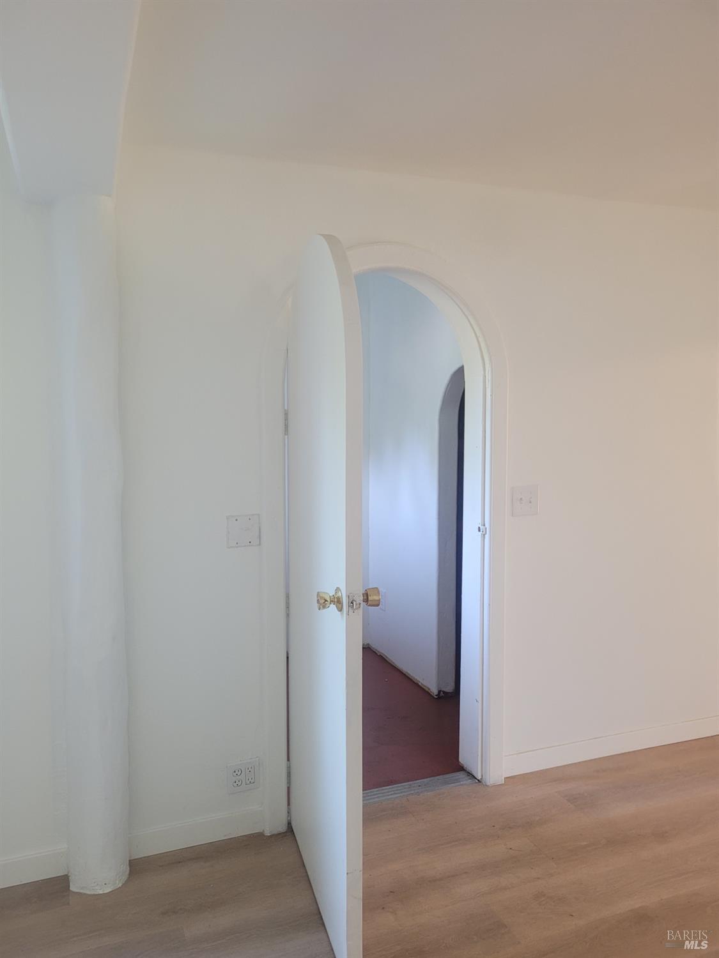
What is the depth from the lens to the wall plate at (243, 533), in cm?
250.2
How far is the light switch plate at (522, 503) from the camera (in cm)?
293.7
